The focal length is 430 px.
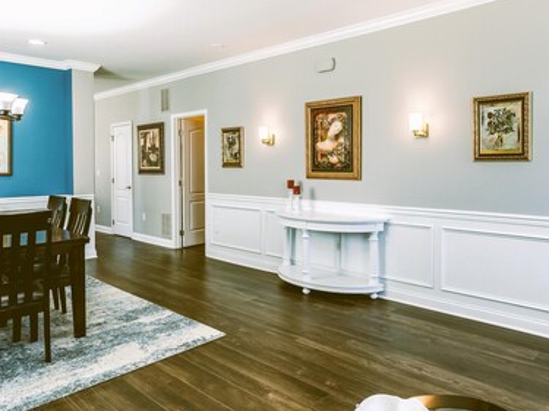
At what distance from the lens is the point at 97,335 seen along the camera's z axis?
11.6ft

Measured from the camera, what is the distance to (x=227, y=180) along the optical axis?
594 cm

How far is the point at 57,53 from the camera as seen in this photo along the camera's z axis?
543cm

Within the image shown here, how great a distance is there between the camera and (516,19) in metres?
3.26

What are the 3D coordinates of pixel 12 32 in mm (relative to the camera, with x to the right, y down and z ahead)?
(-2783, -1851, 4580)

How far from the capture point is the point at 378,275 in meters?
4.30

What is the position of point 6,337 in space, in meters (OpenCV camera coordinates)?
(-2.08, 1.01, 3.56)

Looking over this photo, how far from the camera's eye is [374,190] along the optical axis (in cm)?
435

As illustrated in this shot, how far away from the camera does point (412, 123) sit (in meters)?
3.90

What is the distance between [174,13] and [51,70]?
2876mm

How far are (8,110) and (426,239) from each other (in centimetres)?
388

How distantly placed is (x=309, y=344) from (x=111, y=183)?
6.14m

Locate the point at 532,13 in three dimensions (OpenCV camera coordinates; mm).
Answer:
(2020, -1503, 3178)

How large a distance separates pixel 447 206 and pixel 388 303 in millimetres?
1089

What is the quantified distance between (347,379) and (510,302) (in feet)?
5.41

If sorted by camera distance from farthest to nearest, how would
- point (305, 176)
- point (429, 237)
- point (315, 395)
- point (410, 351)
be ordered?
1. point (305, 176)
2. point (429, 237)
3. point (410, 351)
4. point (315, 395)

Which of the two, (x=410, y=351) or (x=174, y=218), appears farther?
(x=174, y=218)

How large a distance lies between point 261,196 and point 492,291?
2.87m

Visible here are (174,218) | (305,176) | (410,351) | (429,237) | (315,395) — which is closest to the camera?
(315,395)

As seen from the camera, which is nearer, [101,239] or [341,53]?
[341,53]

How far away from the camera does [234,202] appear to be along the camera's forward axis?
19.1 ft

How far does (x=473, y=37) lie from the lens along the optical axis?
350 cm

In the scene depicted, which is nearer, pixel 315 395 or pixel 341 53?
pixel 315 395
